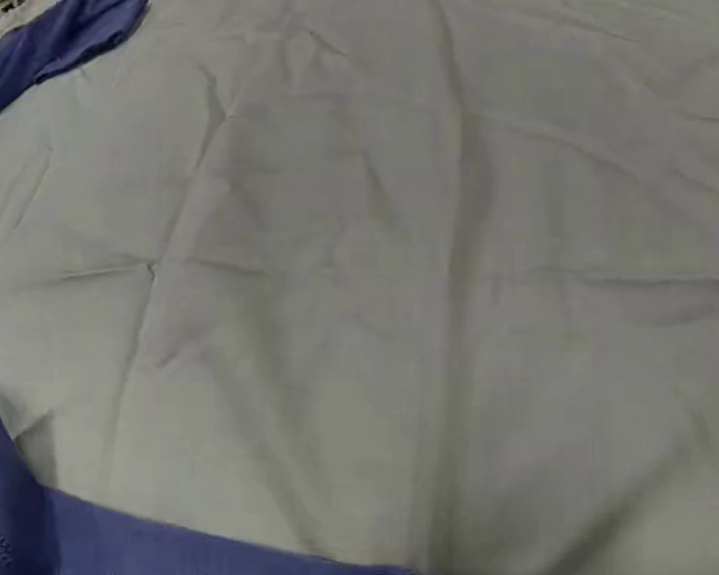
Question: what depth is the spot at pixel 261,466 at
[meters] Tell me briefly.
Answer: That's 0.11 metres.

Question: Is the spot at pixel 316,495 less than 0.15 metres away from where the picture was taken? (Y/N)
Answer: Y.

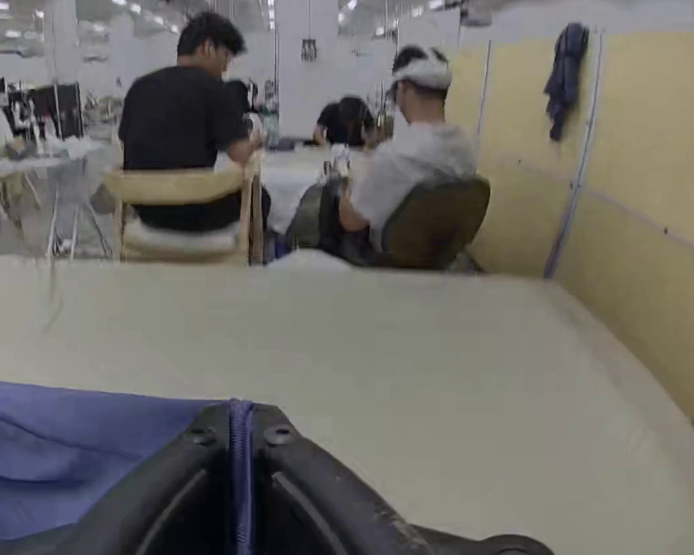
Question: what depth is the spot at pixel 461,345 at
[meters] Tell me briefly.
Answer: That's 0.83 metres.

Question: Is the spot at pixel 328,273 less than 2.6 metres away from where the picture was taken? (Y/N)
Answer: Y.

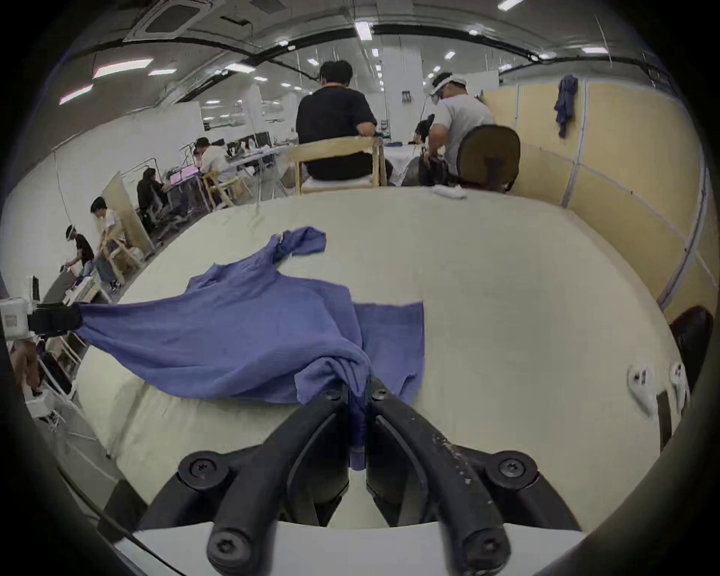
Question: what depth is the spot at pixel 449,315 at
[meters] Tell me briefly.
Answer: That's 0.32 metres.

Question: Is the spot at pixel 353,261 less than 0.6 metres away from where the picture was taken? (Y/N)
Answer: Y.

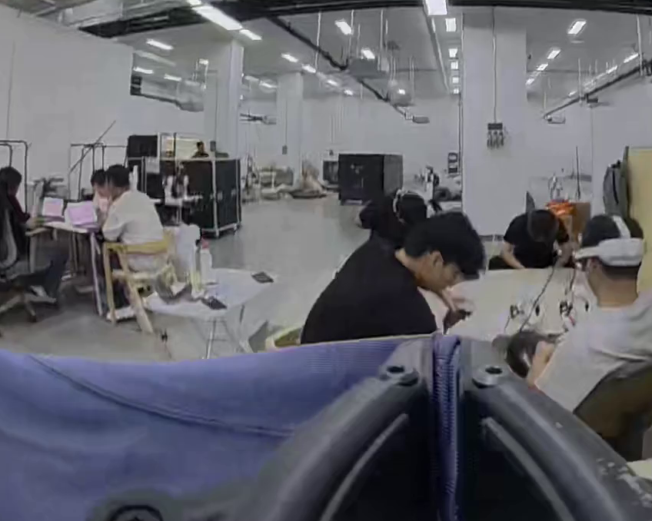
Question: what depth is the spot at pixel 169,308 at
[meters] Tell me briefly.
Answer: That's 1.86 metres.

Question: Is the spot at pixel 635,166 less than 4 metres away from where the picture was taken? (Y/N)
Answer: Y.

